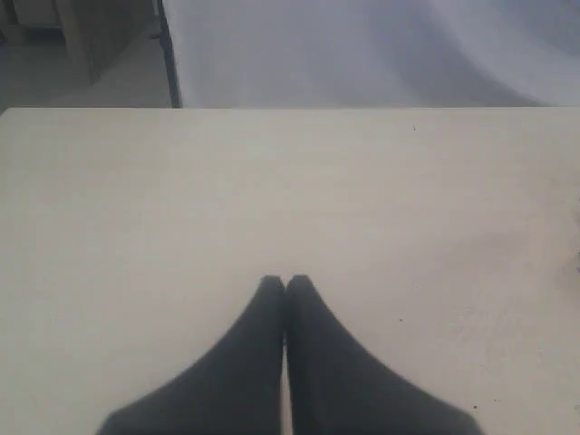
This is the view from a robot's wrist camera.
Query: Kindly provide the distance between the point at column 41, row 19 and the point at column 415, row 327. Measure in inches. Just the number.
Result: 116.9
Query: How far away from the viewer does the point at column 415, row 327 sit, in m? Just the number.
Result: 0.334
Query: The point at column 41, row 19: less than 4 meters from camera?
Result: yes
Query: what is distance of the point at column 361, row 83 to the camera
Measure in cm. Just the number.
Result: 86.1
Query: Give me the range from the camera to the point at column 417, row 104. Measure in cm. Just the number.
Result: 87.9
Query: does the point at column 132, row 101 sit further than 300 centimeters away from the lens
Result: no
